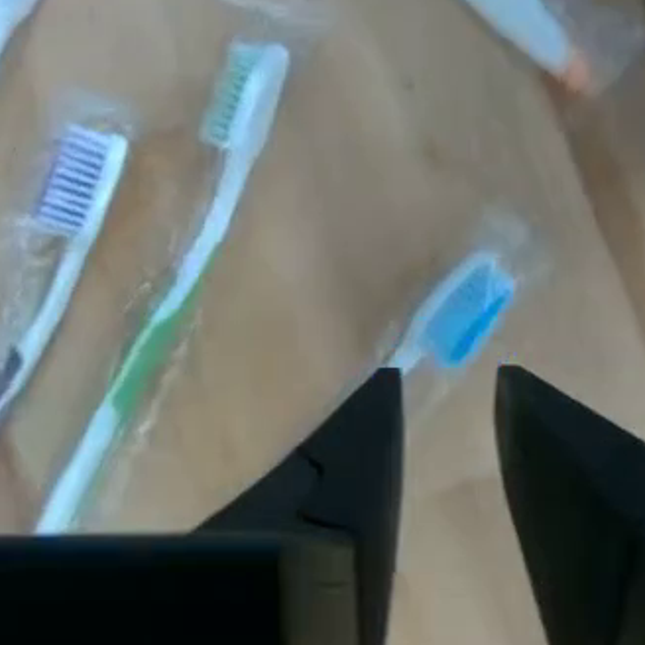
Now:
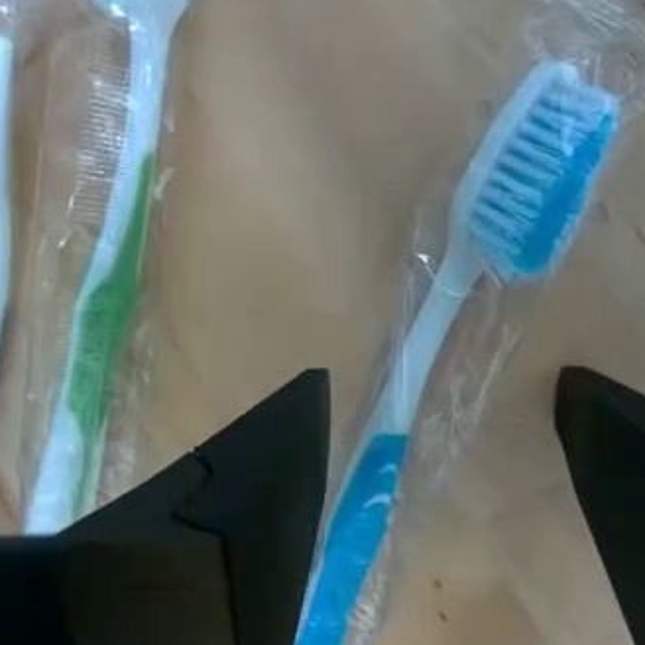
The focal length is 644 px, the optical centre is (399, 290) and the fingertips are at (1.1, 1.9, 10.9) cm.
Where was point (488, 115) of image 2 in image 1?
[435, 267]
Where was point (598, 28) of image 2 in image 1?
[512, 241]
